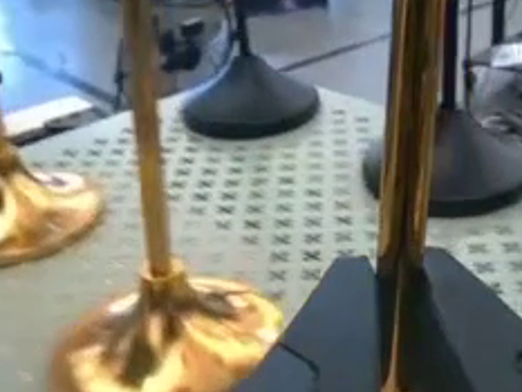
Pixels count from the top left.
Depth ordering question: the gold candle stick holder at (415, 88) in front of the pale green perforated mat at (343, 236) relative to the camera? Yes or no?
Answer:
yes
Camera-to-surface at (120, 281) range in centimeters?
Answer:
24.9
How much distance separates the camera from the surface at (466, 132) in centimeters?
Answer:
27.5
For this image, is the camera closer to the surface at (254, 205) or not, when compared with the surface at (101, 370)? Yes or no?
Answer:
no
